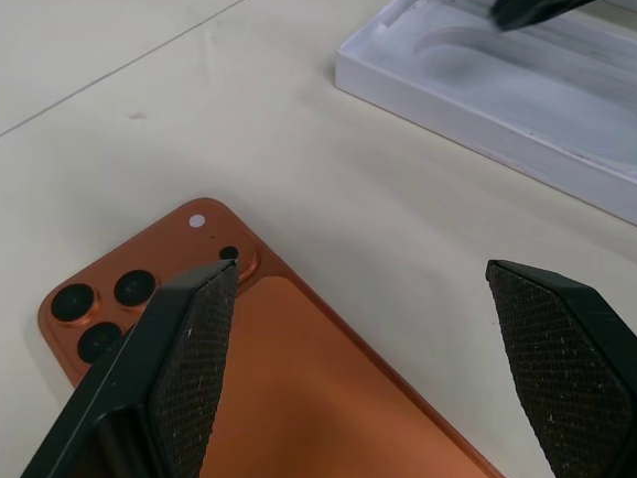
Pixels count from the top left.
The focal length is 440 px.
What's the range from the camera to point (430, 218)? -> It's roughly 7.2 in from the lens.
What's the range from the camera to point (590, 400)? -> It's roughly 2.5 in from the lens.
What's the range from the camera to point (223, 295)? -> It's roughly 3.6 in from the lens.
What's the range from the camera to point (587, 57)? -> It's roughly 8.7 in from the lens.
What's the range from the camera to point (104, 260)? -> It's roughly 6.3 in from the lens.
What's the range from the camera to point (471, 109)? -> It's roughly 7.5 in from the lens.
